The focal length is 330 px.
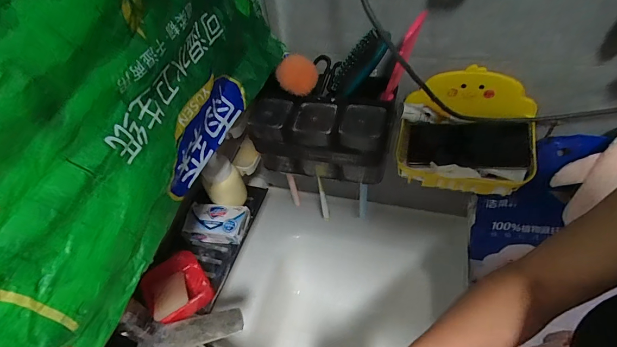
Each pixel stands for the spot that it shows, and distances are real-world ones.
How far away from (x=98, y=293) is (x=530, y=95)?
0.57m

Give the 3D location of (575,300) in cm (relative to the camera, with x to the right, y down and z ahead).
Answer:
(29.6, 14.0, 36.5)

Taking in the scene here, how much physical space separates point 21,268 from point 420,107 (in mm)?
503

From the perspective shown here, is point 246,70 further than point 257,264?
No

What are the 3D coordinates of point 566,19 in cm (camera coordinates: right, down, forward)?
(32.5, -19.3, 41.4)

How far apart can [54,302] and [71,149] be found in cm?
9.8

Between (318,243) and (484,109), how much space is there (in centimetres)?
42.2

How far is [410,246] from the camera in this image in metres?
0.69

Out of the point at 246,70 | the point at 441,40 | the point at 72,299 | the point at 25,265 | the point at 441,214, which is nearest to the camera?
the point at 25,265

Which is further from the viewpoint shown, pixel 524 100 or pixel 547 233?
pixel 547 233

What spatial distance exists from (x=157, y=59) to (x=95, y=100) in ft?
0.22

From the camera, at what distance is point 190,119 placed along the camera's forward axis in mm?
325

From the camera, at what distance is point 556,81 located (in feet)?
1.51

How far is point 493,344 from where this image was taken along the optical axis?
38.0cm

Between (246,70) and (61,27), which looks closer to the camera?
(61,27)

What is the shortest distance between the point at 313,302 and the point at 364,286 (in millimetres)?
117

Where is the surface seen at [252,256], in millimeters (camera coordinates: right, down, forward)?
(-125, 187, 738)

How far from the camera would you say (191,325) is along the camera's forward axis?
45.1 centimetres

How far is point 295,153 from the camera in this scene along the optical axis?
52.0cm

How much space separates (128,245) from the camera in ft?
0.88

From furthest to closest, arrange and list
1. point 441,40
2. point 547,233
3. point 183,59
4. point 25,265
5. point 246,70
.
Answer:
point 547,233
point 441,40
point 246,70
point 183,59
point 25,265

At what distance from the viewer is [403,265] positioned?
694 mm

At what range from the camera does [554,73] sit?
45.6 cm
